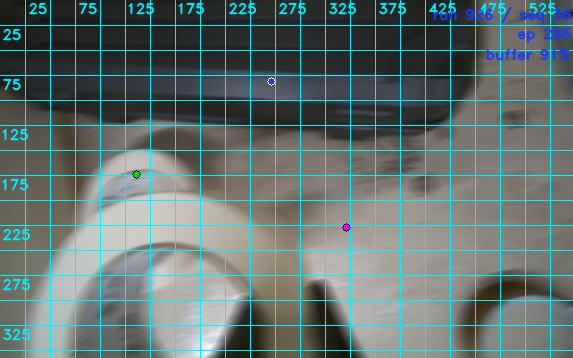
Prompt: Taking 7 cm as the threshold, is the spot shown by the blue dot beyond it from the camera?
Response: yep

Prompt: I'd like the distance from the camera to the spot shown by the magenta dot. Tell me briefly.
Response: Maybe 18.9 cm.

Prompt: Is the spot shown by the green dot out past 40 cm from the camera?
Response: nope

